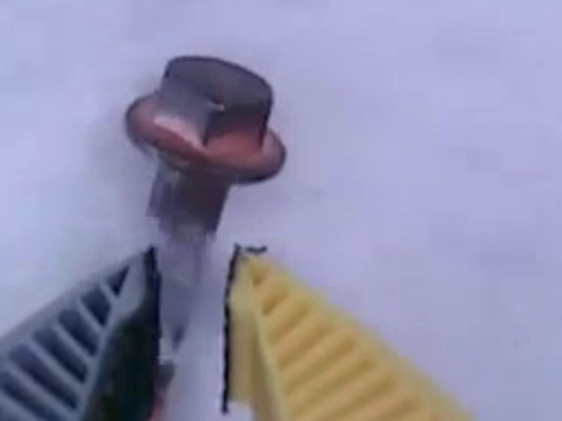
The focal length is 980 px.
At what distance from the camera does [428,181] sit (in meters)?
0.153

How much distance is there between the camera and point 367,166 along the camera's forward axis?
0.492 feet

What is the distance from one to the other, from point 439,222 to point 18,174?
6.5 centimetres

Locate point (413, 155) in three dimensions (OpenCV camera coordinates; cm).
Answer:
(2.0, -0.9, 15.1)

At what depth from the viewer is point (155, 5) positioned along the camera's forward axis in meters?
0.133

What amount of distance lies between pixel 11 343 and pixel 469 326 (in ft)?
0.273

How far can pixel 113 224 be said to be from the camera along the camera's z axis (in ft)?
0.475

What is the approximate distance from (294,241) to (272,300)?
33mm

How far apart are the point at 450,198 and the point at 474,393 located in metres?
0.036

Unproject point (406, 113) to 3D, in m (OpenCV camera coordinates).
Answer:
(0.019, -0.015, 0.148)

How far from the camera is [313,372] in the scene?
0.108 meters

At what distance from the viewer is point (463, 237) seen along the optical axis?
0.158 meters

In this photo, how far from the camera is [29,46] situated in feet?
0.433

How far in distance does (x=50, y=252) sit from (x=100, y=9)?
0.122 ft

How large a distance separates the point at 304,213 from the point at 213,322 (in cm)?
2.2

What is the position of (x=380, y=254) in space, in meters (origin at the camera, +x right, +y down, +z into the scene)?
(0.016, 0.007, 0.157)

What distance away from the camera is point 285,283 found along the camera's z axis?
0.123m

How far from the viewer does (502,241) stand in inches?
6.31
